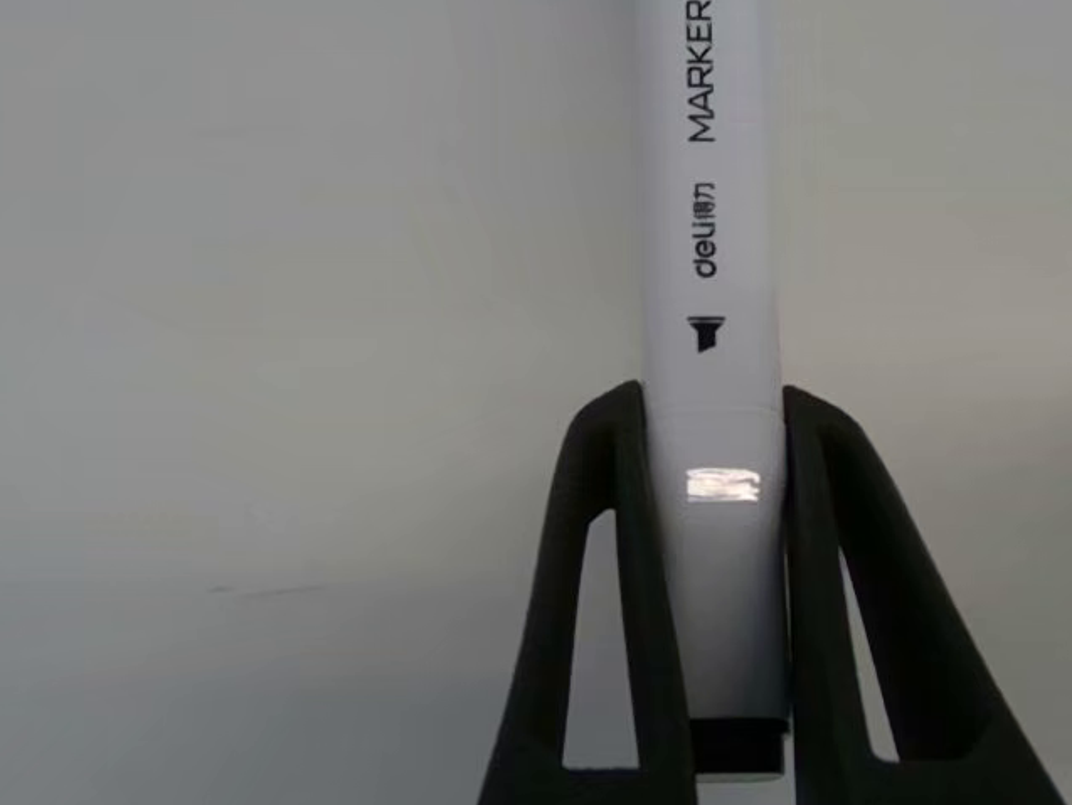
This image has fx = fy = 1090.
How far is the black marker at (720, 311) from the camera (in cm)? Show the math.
Actual size ≈ 1.4 cm
Opposite edges: (645, 315), (775, 309)
Apparent size = √((775 - 645)² + (315 - 309)²) = 130 px
Distance = focal length · actual size / apparent size = 1090 · 1.4 / 130 = 11.7 cm
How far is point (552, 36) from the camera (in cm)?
17.0
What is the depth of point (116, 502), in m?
0.157
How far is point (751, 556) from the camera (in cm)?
11.4
